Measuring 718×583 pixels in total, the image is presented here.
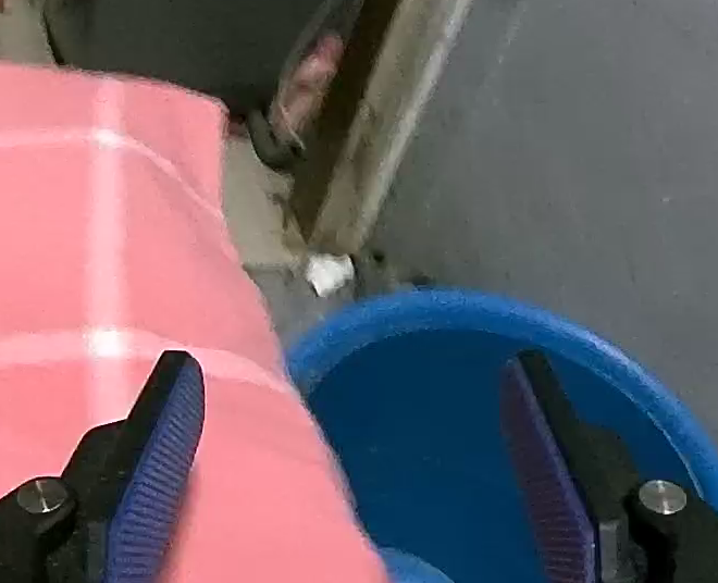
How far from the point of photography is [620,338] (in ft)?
2.448

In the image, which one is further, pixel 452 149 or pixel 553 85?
pixel 452 149

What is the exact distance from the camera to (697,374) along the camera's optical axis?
657 mm

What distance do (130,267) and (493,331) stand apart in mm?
260

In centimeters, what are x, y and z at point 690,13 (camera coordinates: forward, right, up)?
(61.2, 36.3, 28.8)

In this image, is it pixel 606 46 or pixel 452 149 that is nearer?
pixel 606 46

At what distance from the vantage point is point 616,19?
0.696m

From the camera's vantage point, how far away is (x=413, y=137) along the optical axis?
0.948 m

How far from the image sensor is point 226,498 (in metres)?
0.153

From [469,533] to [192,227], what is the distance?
0.379 meters

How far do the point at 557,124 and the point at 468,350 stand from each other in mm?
493

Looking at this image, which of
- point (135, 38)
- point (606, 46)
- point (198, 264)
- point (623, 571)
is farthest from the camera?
point (135, 38)

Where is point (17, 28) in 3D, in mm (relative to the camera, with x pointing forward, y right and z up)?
(1246, -756, 556)

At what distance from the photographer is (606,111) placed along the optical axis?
28.84 inches

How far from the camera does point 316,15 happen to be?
3.668ft

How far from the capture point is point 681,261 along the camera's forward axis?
668mm

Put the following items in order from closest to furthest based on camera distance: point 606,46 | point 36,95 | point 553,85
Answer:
point 36,95 < point 606,46 < point 553,85

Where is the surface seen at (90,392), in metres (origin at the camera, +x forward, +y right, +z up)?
(0.158, -0.067, -0.027)

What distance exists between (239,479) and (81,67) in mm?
1033

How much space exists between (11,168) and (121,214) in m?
0.050

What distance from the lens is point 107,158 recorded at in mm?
229

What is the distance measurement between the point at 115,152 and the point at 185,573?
0.160m

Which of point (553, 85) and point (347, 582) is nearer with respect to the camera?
point (347, 582)
